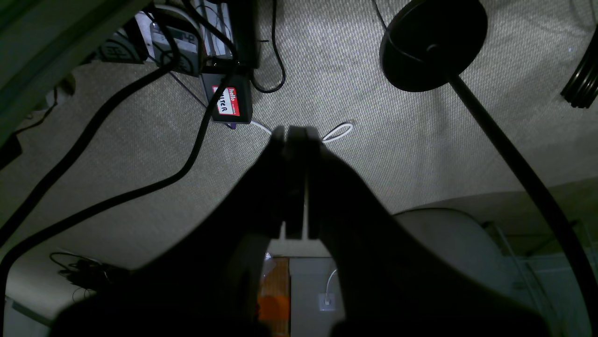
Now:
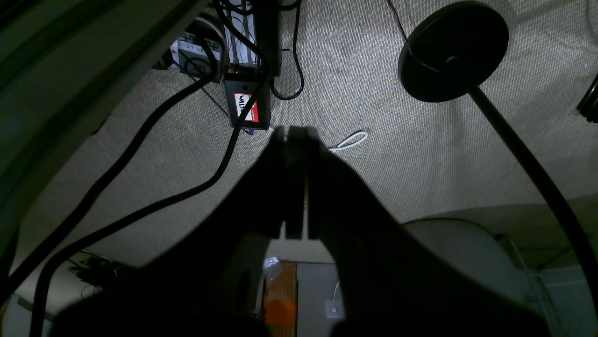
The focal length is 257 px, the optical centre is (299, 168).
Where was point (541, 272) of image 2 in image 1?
[530, 258]
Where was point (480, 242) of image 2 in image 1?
[468, 230]
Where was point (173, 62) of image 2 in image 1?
[148, 56]
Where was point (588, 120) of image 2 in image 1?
[573, 105]
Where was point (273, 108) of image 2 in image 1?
[255, 101]
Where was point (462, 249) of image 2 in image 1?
[450, 238]
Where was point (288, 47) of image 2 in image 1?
[267, 39]
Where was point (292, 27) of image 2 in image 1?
[270, 17]
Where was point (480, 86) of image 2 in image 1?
[461, 75]
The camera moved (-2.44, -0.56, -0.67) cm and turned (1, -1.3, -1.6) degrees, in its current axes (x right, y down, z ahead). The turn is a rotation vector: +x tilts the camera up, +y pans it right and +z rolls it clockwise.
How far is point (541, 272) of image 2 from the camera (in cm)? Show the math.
Match in image 1: (530, 258)
Lens distortion: small
Without the rotation = (530, 258) rotated by (-1, 1.3, 1.6) degrees = (540, 272)
Disparity in x = 540 - 541 = -1 px, too small to triangulate
Depth by eye: about 120.7 cm
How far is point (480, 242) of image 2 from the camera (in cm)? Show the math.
Match in image 1: (468, 230)
Lens distortion: small
Without the rotation = (468, 230) rotated by (-1, 1.3, 1.6) degrees = (475, 241)
Disparity in x = 475 - 480 = -5 px, too small to triangulate
Depth by eye: about 99.3 cm
